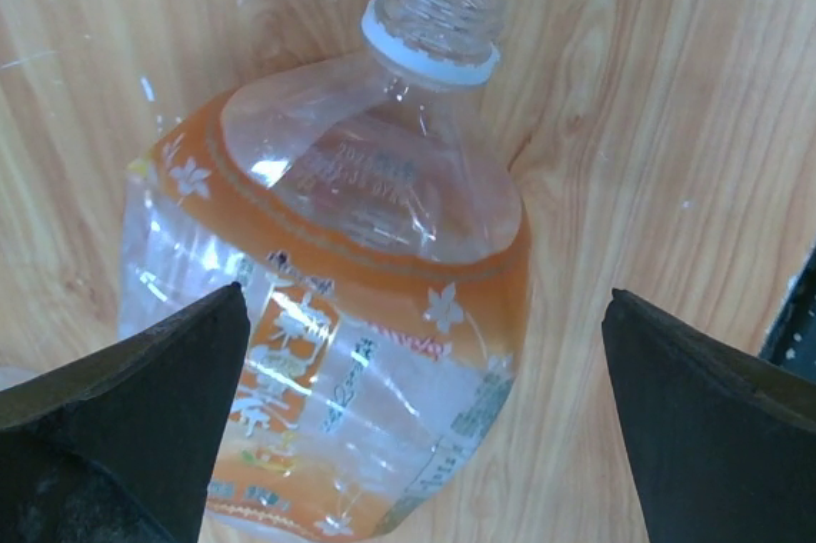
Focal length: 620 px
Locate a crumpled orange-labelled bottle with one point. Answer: [345, 290]
